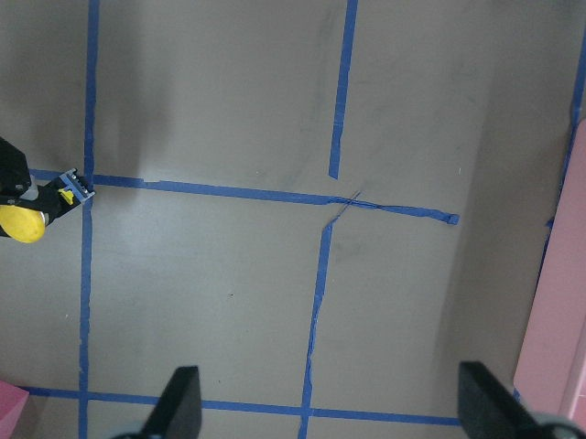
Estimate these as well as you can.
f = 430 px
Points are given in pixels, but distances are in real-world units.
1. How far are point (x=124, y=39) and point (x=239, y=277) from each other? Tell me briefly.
Somewhere around 257 millimeters.
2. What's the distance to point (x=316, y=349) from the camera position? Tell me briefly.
Depth: 461 millimeters.
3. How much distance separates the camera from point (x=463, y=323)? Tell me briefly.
I'd estimate 461 millimeters.
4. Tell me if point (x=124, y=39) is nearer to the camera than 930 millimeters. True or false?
true
